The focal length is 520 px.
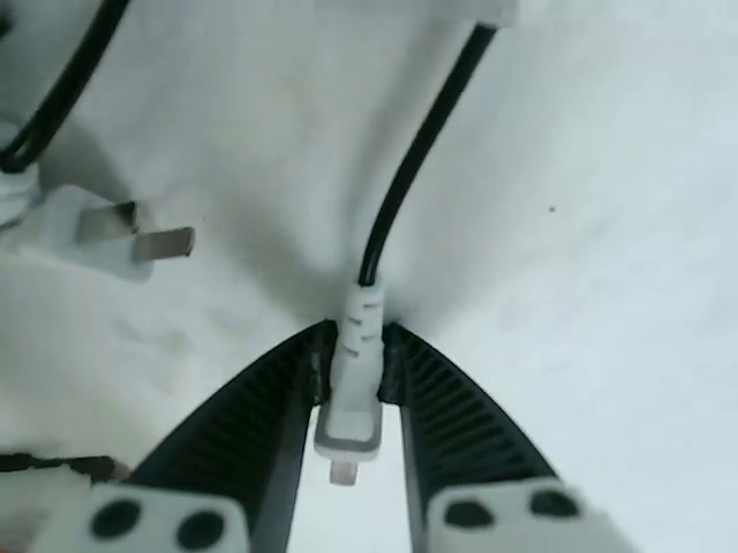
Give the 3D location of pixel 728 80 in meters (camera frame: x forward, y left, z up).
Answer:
(0.075, -0.053, 0.027)

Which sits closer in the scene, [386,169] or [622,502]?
[386,169]

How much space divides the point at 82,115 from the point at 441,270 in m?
0.074

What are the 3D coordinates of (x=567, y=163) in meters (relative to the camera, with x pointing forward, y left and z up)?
(0.088, -0.034, 0.018)

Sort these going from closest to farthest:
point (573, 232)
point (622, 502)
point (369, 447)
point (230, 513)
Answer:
point (230, 513)
point (573, 232)
point (369, 447)
point (622, 502)

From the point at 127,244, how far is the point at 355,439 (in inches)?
2.46

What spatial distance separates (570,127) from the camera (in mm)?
84

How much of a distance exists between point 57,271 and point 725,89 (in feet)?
0.440

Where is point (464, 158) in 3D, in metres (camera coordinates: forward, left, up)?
(0.090, -0.017, 0.019)

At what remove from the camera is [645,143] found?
0.084 metres

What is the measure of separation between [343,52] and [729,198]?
0.067m

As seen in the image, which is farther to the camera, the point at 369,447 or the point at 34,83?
the point at 369,447

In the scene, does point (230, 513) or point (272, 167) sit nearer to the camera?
point (230, 513)

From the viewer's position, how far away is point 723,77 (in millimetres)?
76

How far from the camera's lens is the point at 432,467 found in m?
0.086

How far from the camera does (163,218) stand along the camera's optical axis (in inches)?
4.24

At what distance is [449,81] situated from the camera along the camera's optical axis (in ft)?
0.265

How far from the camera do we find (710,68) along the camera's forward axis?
0.076 m

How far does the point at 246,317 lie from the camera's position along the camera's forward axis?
0.121 metres

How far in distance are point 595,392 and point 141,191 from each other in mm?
106

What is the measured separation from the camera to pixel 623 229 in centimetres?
9.3

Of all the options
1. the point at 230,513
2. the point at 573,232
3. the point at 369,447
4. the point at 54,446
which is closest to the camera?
the point at 230,513
